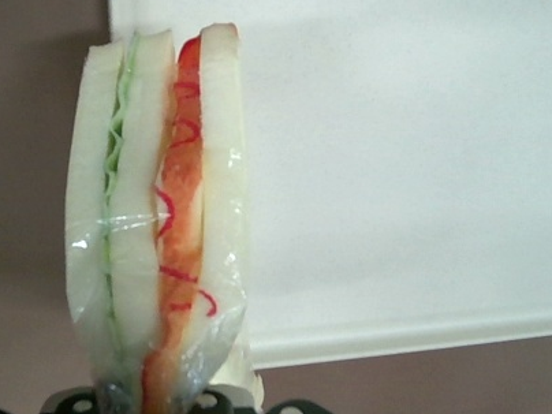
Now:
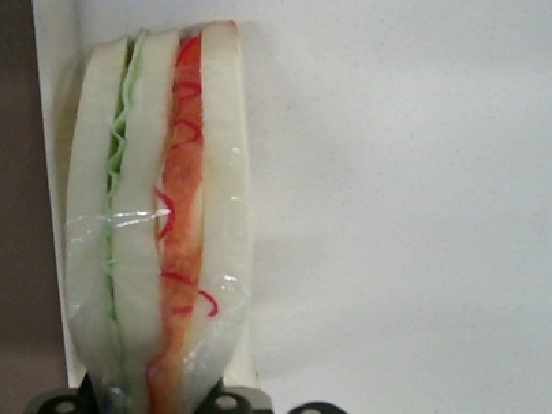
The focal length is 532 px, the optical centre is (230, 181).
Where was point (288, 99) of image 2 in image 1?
[285, 77]
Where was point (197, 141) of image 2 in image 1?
moved
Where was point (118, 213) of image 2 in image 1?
moved
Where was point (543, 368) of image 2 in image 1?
[475, 270]
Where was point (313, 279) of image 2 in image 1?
[305, 211]
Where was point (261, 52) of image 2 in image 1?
[265, 44]
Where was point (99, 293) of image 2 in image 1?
moved
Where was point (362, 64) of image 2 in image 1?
[336, 50]
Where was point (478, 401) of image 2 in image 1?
[430, 299]
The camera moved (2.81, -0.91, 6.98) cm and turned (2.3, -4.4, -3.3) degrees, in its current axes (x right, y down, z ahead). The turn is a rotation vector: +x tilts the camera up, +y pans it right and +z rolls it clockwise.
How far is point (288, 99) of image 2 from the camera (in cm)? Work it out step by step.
In image 1: (285, 77)
Lens distortion: small
Without the rotation = (285, 77) rotated by (-2.3, 4.4, 3.3) degrees = (331, 102)
Disparity in x = 331 - 288 = 43 px
Pixels from centre = 331 - 230 = 101 px
Depth = (focal length * move right - pixels from centre * move ahead) / disparity = (532 * 2.81 - 101 * 6.98) / 43 = (1494.92 - 704.98) / 43 = 789.94 / 43 = 18.4 cm
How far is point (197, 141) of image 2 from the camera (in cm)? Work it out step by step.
In image 1: it moved, so can't triangulate
Estimated depth: about 13.7 cm
